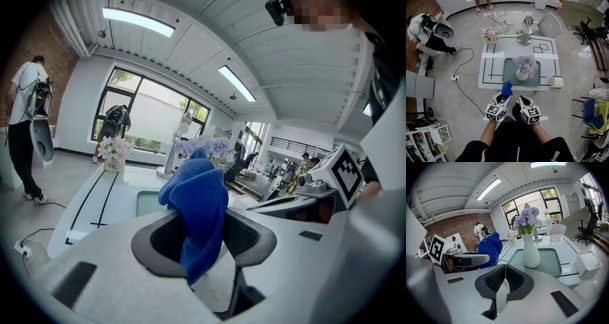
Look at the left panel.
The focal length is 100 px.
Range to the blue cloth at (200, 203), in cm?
8.6 centimeters
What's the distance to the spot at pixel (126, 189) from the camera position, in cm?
34.0 centimeters
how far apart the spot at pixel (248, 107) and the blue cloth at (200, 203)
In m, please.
3.885 meters
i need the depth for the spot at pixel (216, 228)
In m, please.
0.081 meters
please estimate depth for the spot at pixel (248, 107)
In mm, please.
2999 millimeters
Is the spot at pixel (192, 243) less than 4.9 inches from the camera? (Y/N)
Y
